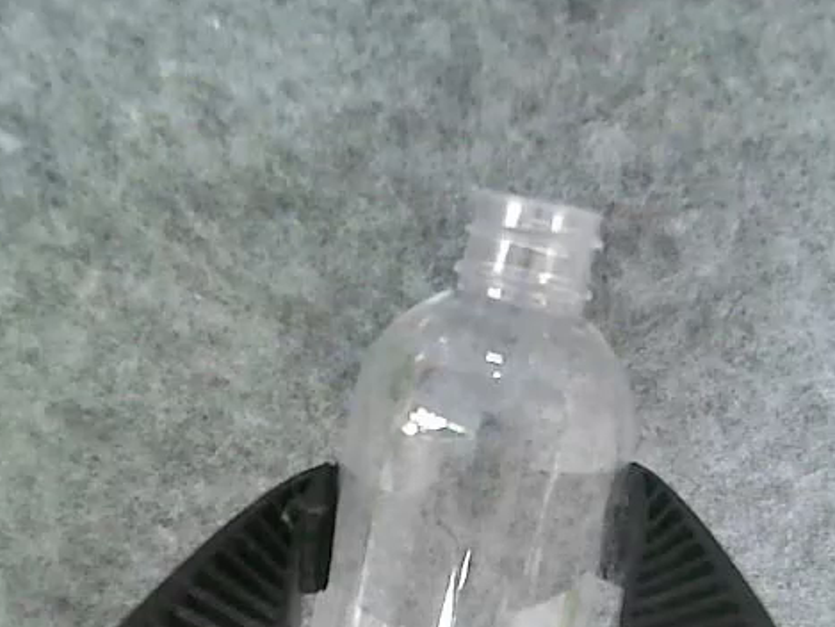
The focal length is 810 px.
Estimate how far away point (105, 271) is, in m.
0.129
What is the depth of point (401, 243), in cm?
13.4
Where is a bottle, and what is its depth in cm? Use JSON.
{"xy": [462, 611], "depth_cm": 13.7}
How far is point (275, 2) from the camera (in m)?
0.123
